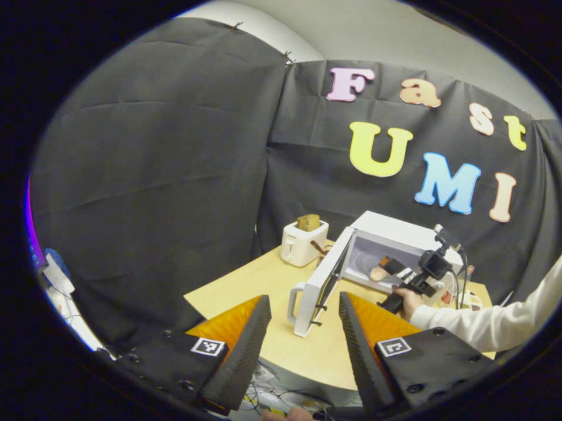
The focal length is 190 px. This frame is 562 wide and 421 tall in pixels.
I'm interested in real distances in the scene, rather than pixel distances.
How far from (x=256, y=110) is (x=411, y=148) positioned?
3.019 feet

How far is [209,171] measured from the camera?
89.0 cm

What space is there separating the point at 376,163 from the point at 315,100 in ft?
1.890

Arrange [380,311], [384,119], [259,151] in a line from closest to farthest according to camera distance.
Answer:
[380,311]
[384,119]
[259,151]

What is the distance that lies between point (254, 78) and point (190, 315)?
5.623 feet

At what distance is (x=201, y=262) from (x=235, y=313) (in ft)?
3.251

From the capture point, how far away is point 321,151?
1.023 m

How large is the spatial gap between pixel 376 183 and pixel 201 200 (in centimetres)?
93.9

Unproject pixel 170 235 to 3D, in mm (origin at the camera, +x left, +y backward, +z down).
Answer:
(555, -804, 132)

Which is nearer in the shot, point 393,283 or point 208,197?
point 393,283

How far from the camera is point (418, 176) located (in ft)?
2.635

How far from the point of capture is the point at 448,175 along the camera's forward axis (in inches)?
27.46

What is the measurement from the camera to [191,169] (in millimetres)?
814

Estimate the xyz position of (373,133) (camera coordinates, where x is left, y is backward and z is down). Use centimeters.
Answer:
(-49.5, -86.4, -49.8)

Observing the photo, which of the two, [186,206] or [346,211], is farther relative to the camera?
[346,211]

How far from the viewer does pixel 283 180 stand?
1.164 metres

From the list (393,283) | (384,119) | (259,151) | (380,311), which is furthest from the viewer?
(259,151)

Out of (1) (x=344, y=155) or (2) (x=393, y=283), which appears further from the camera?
(1) (x=344, y=155)

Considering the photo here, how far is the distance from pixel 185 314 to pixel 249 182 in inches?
41.45

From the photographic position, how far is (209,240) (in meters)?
0.990

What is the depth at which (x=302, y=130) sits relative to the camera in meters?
1.039

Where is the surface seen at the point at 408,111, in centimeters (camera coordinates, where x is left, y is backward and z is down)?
(-68.6, -72.9, -64.9)

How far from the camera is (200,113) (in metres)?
0.738
